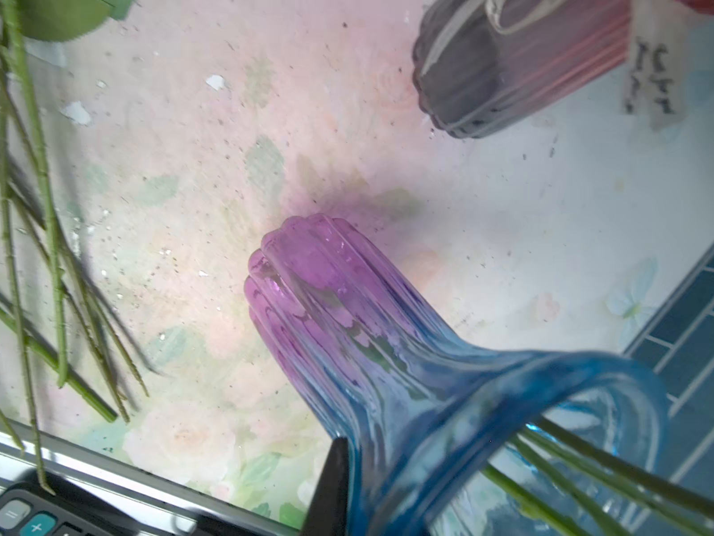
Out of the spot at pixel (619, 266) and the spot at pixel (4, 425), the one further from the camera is the spot at pixel (619, 266).
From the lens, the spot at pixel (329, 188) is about 27 centimeters away.
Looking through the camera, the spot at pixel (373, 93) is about 26 centimeters away.
